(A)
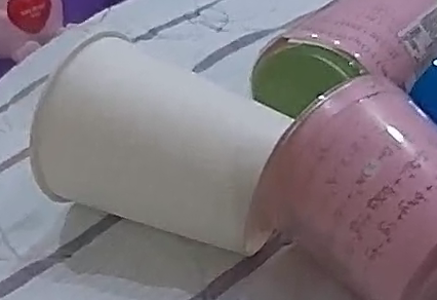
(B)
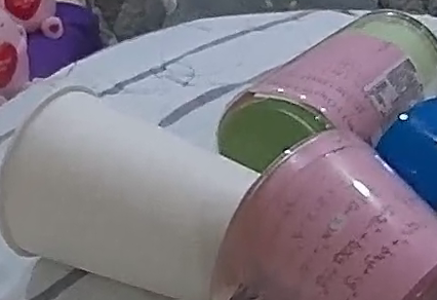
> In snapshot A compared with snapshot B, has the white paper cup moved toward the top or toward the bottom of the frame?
toward the top
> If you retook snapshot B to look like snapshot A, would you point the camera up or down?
down
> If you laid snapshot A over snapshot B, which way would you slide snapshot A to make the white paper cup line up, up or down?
down
